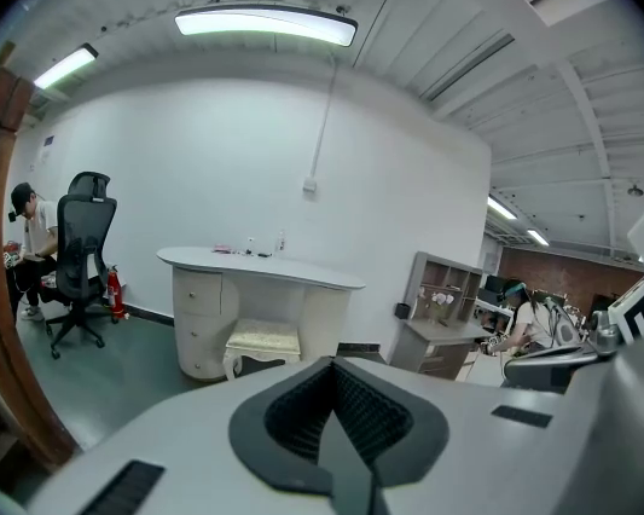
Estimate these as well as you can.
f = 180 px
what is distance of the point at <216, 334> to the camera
0.85m.
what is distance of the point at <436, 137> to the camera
1.43m.
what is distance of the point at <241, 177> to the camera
1.20m.
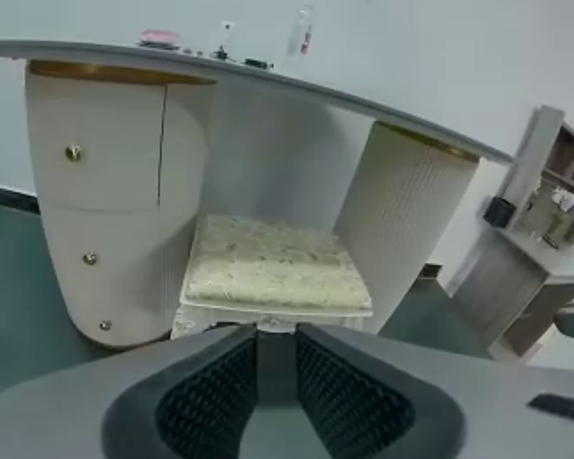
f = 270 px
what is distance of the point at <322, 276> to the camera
0.51m.
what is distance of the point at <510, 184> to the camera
1.05m.
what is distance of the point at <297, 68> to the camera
0.69m.
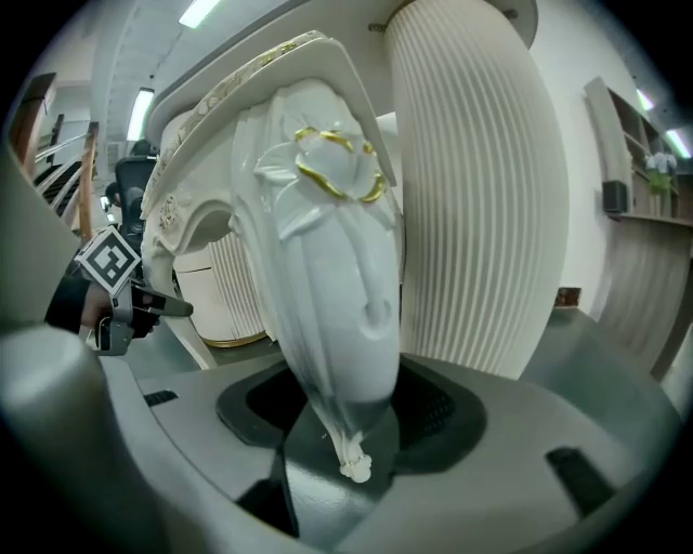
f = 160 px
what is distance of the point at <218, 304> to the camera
0.37m.
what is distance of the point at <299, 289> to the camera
0.05m.
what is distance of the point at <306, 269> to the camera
0.05m.
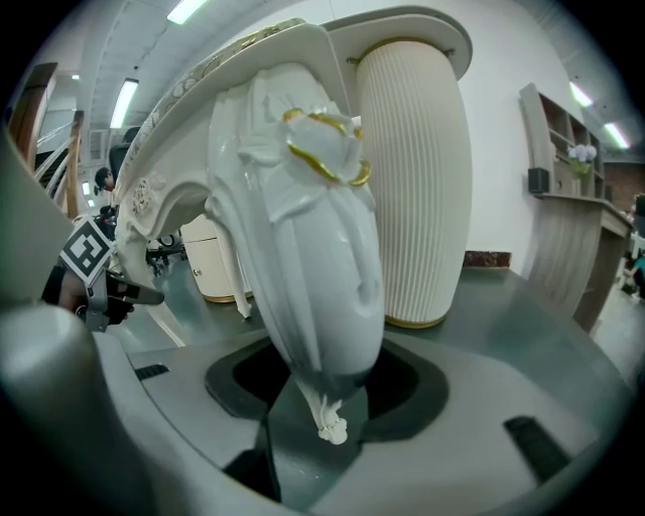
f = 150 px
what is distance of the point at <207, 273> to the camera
0.46m.
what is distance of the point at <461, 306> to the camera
0.37m.
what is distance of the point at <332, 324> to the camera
0.06m.
